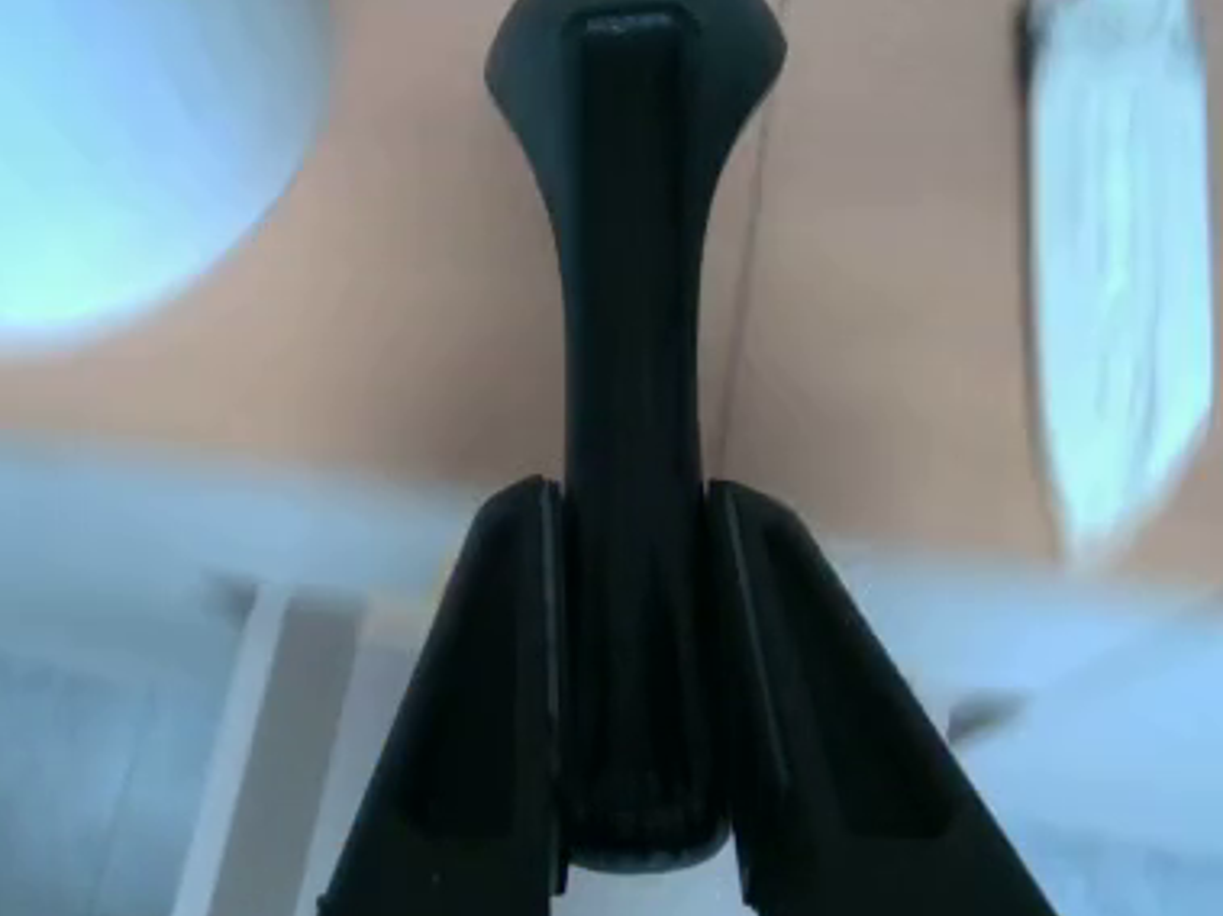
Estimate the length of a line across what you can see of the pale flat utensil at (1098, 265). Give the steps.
Physical span ~ 5.0 cm
Endpoints: (1029, 267), (1213, 262)
Span in pixels = sqrt((1213 - 1029)**2 + (267 - 262)**2) = 184 px
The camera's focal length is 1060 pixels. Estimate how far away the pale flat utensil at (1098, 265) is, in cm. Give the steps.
Depth = focal length * physical span / span in pixels = 1060 * 5.0 / 184 = 28.8 cm
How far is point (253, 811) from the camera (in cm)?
52.4
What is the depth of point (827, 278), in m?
0.300
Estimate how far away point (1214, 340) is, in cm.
28.0
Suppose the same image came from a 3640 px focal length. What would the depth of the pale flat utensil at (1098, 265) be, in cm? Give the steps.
Depth = focal length * physical span / span in pixels = 3640 * 5.0 / 184 = 98.9 cm
